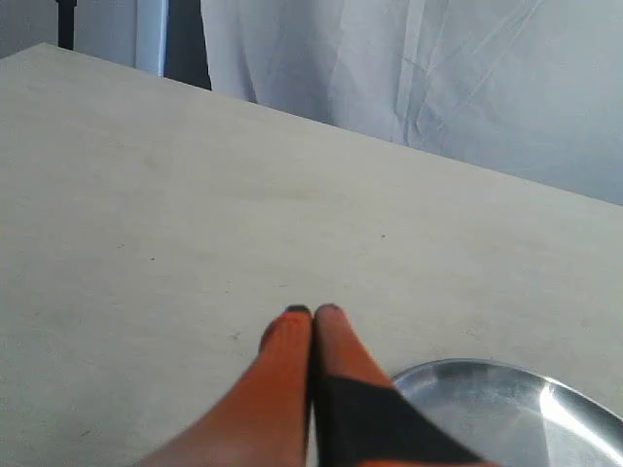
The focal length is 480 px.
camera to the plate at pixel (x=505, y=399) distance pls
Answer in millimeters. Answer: about 323 millimeters
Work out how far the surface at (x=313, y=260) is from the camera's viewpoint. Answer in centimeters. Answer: about 40.1 centimeters
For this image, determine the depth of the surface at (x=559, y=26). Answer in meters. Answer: about 0.659 meters
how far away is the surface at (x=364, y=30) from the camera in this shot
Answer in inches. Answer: about 27.5 inches
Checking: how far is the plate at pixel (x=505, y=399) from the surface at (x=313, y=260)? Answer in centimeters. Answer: about 17.2 centimeters
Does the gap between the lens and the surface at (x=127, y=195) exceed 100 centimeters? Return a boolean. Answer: false
